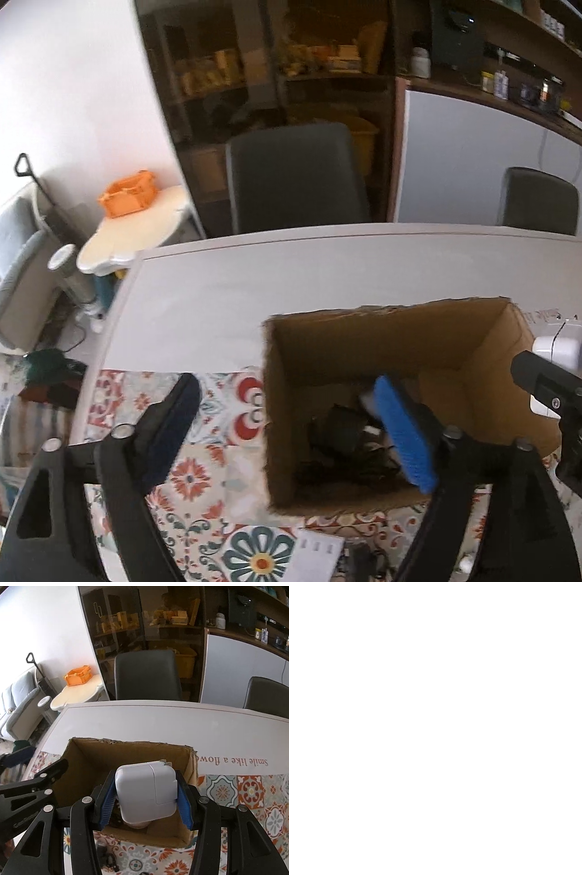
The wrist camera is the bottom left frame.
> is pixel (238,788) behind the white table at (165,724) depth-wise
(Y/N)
N
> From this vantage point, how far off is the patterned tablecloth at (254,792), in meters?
0.249 m
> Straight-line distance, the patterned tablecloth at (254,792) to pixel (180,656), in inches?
38.9 in
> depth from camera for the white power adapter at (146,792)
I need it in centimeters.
8.6 cm
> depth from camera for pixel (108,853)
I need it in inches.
8.0 in
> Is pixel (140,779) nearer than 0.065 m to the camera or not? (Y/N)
N
